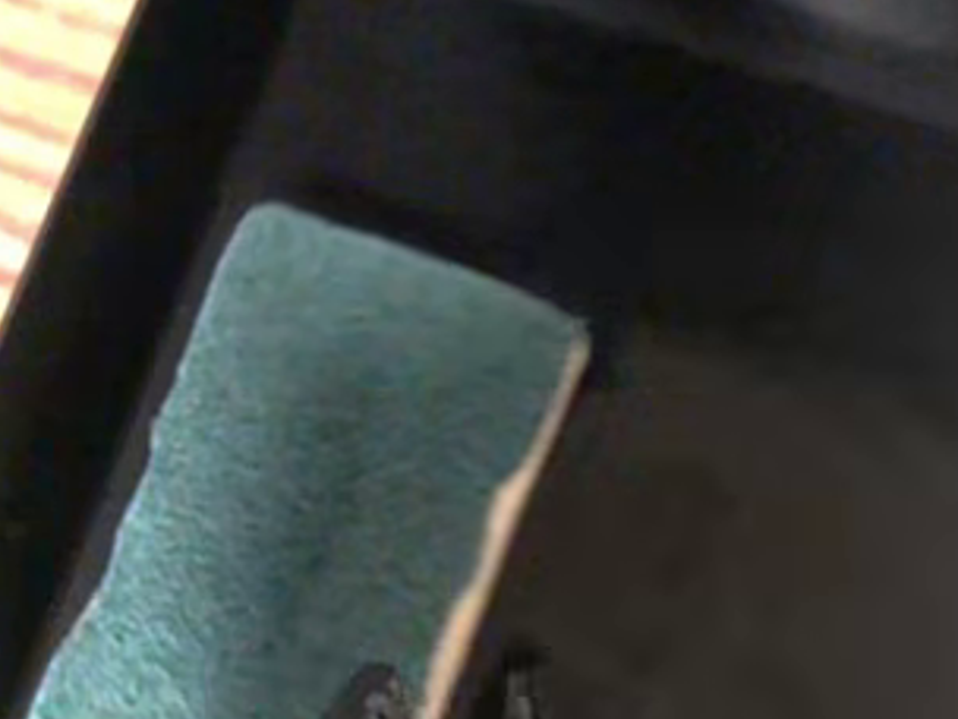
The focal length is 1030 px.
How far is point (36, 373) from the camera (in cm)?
15.2
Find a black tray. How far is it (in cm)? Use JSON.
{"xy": [902, 137], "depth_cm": 19.7}
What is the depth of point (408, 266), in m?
0.18
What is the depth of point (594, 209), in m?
0.19
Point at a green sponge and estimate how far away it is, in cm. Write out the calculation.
Position in the image: (376, 370)
Endpoints: (143, 478), (447, 609)
Span in the image = √((447 − 143)² + (609 − 478)²) = 331 px
Physical span ≈ 5.4 cm
Distance = focal length × physical span / span in the image = 1030 × 5.4 / 331 = 16.8 cm
